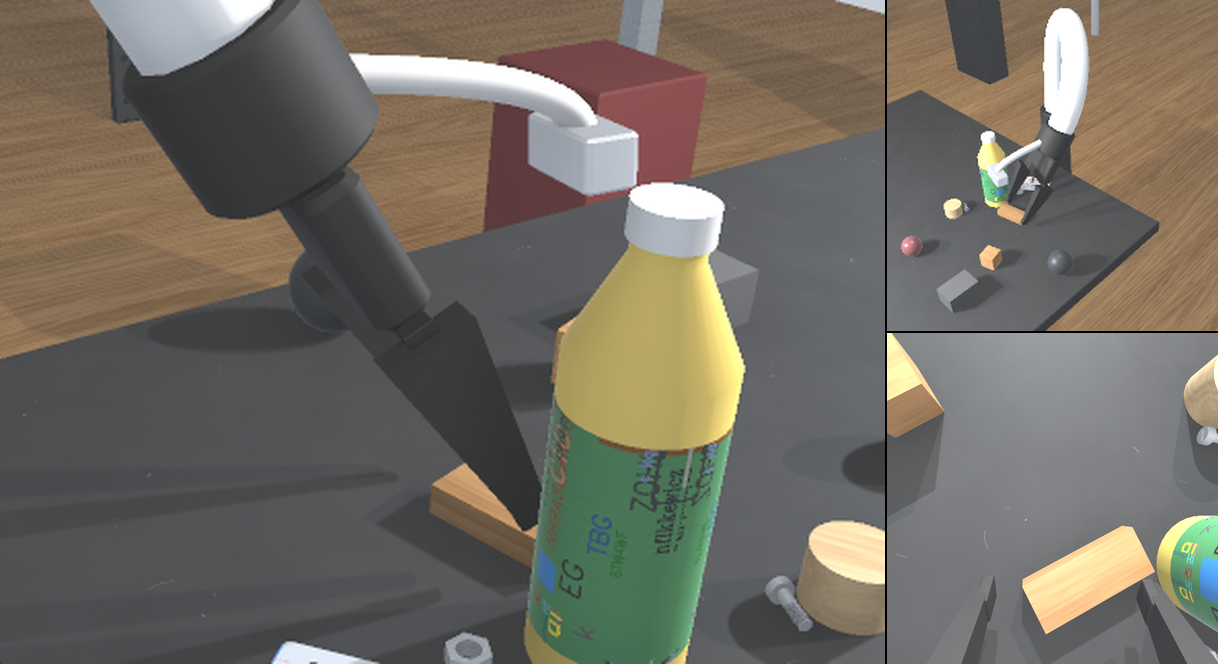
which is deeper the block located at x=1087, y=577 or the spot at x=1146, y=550 the spot at x=1146, y=550
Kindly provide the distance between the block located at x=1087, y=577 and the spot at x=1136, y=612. 4.6 centimeters
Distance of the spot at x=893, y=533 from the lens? 13.7 centimeters
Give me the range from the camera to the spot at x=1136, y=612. 14.8 centimeters
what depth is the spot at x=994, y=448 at 14.5 centimeters
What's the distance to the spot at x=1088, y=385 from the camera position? 15.4 centimeters
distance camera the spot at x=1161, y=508 15.4 centimeters
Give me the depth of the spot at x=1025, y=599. 14.2 centimeters
